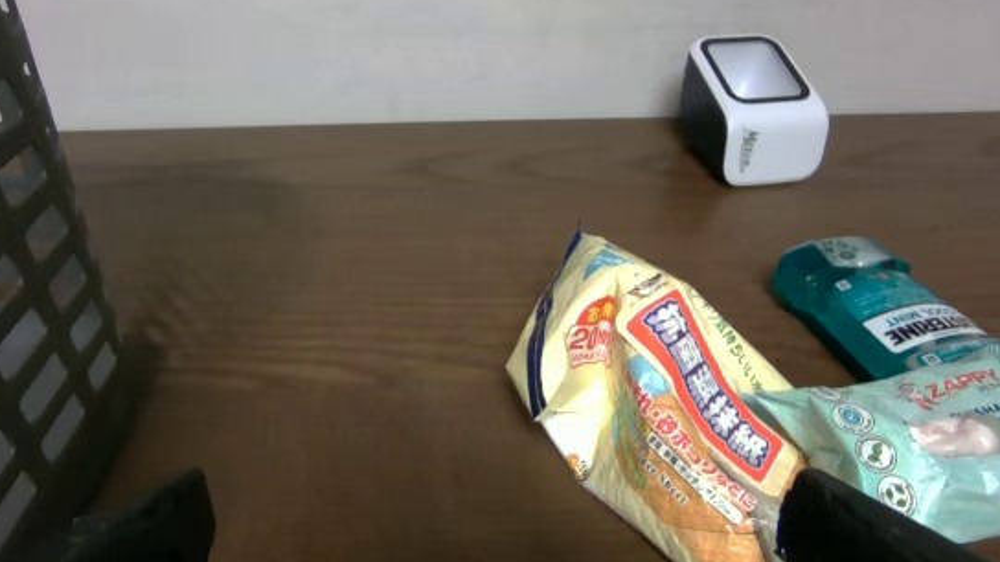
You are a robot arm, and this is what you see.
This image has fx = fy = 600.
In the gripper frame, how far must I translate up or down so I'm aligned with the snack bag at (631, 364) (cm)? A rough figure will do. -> 7 cm down
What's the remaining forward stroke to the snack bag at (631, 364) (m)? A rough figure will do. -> 0.14 m
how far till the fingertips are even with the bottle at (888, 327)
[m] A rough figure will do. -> 0.19 m
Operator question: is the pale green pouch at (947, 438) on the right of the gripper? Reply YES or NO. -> YES
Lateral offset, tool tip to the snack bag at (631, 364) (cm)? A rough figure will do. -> 6 cm right
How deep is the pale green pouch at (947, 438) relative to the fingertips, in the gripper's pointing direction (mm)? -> 104 mm
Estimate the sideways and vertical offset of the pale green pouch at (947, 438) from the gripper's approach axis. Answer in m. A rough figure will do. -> 0.17 m right, then 0.07 m down
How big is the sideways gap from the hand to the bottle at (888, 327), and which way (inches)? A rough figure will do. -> 8 in right
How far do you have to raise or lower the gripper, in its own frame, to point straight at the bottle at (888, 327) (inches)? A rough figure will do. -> 3 in down
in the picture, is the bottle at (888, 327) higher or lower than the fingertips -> higher
